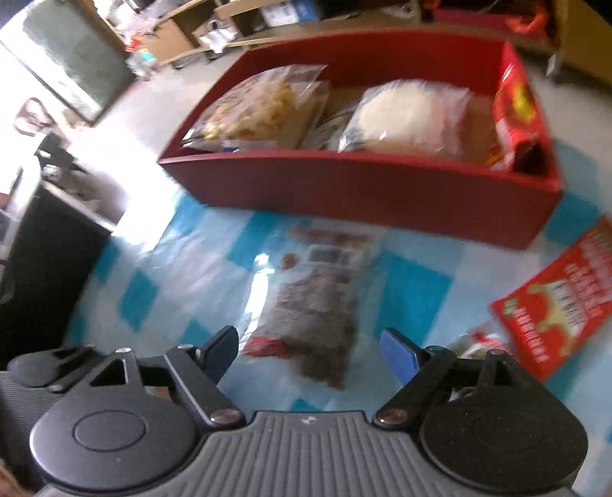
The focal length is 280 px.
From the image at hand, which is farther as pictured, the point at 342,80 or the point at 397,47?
the point at 342,80

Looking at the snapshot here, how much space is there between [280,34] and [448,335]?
1056 millimetres

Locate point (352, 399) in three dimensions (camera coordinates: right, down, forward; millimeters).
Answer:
(27, 82, 161)

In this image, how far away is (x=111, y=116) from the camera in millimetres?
1650

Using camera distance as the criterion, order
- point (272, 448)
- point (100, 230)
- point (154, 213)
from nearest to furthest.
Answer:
point (272, 448)
point (154, 213)
point (100, 230)

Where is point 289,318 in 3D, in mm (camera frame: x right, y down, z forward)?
(-13, 36, 193)

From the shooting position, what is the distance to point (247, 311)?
0.21 meters

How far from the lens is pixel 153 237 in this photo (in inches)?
11.06

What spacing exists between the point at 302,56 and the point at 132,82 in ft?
8.91

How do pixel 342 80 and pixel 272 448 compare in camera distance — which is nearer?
pixel 272 448

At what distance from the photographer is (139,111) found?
132.1cm

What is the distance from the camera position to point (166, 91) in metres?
1.26

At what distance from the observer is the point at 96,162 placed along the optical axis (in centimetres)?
132.7

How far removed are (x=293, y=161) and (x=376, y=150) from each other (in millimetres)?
49

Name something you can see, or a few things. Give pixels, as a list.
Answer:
- red packet (562, 306)
- brown clear-wrapped snack bag (318, 306)

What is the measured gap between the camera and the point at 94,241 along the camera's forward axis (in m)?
0.33

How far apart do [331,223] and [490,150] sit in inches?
5.85

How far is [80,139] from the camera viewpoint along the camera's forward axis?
1.88m
